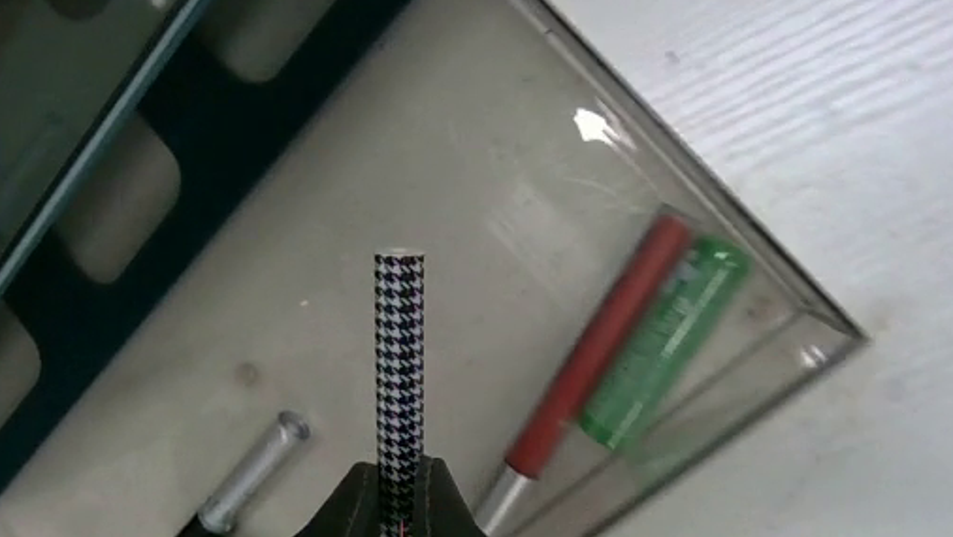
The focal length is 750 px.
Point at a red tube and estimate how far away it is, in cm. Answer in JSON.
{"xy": [669, 238], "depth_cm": 21.3}
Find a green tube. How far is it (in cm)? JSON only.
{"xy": [677, 326], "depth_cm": 21.3}
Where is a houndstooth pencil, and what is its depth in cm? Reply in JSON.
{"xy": [396, 266], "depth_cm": 13.3}
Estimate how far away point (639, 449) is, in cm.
23.9
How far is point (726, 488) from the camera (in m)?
0.23
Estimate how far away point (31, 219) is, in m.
0.21
